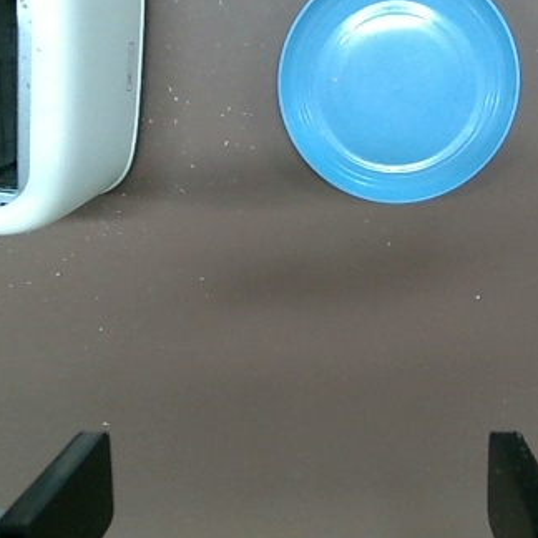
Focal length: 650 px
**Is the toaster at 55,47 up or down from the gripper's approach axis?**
up

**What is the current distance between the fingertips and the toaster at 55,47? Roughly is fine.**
31 cm

